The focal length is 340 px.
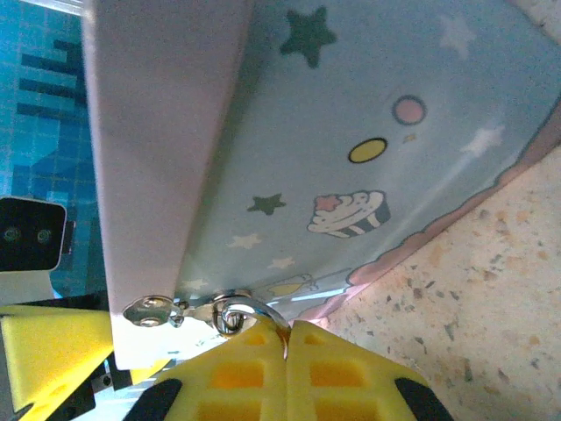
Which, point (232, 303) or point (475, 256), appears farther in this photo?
point (232, 303)

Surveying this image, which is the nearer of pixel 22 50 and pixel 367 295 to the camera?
pixel 367 295

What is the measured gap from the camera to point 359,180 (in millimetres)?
64

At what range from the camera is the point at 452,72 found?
4.9 cm

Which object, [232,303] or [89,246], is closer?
[232,303]

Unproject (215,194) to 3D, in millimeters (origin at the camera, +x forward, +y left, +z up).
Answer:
(62, 12, 4)

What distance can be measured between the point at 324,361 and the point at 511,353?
36 mm

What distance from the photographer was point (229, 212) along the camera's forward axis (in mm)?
67

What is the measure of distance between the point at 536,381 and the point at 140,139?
0.256ft

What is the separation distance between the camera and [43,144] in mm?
611

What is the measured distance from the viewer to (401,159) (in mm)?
61

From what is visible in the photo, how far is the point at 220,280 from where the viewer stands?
90 mm

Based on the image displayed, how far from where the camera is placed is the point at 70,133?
62.7 cm

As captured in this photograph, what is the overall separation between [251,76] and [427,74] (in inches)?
0.98

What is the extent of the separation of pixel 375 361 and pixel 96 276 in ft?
2.242

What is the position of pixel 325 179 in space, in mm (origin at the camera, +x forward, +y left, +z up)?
(63, -8, 6)

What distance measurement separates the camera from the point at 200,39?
1.55 inches

